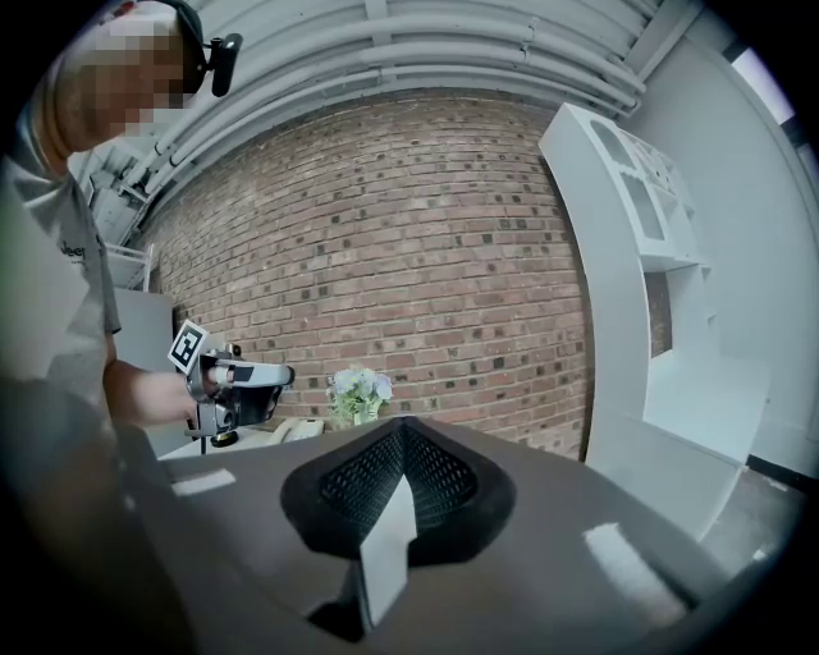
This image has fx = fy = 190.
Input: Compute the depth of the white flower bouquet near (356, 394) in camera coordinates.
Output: 0.460 m
